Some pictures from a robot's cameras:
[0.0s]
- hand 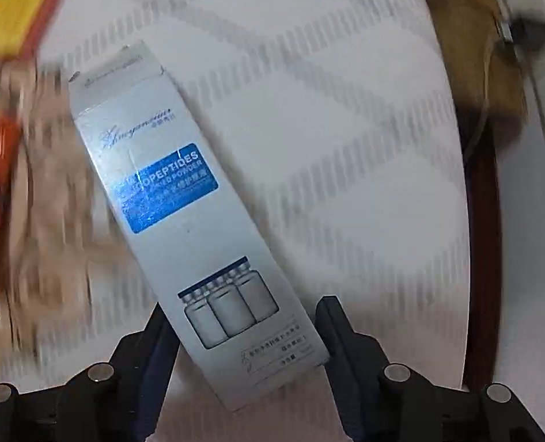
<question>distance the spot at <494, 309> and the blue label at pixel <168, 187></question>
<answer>approximately 57.8 cm</answer>
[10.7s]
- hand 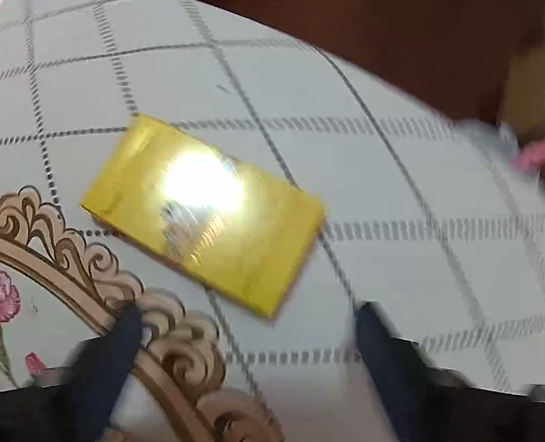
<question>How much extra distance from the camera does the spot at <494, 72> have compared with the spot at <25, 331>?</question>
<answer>approximately 56.3 cm</answer>
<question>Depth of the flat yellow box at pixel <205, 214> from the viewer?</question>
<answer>approximately 15.1 cm</answer>
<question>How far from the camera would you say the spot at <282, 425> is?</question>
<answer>approximately 13.3 cm</answer>
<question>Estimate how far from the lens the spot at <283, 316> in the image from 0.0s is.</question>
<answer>approximately 9.8 cm</answer>
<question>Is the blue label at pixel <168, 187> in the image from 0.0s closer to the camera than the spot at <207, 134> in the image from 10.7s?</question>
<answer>yep</answer>
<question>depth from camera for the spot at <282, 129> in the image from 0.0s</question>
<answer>approximately 13.7 cm</answer>
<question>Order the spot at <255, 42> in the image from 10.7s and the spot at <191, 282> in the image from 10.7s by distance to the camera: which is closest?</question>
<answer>the spot at <191, 282> in the image from 10.7s</answer>
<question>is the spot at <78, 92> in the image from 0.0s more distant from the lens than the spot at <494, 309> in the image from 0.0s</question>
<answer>nope</answer>
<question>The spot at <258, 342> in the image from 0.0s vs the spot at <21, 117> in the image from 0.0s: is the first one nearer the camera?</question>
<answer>yep</answer>
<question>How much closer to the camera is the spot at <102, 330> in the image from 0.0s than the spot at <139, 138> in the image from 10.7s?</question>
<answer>3.1 cm</answer>
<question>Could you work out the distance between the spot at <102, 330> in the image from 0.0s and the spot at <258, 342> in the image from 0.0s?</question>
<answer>approximately 7.0 cm</answer>
